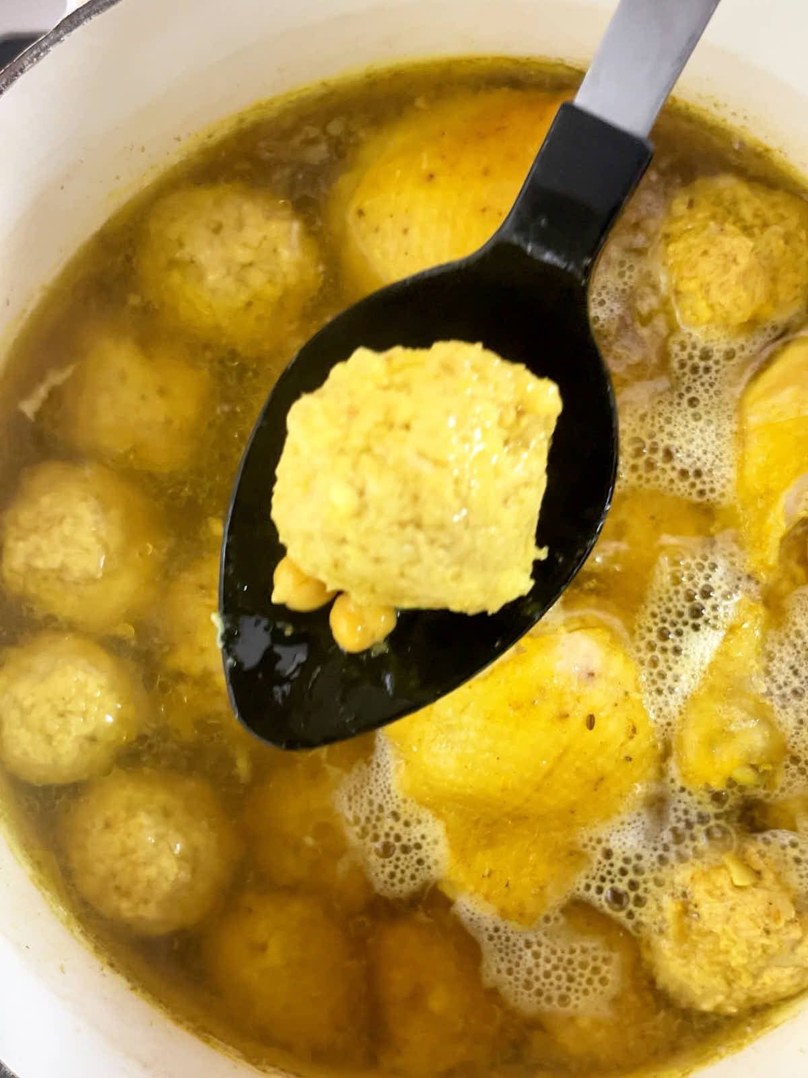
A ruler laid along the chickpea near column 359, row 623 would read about 12mm.
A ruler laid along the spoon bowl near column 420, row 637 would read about 104mm.
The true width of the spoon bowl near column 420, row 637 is 65mm.
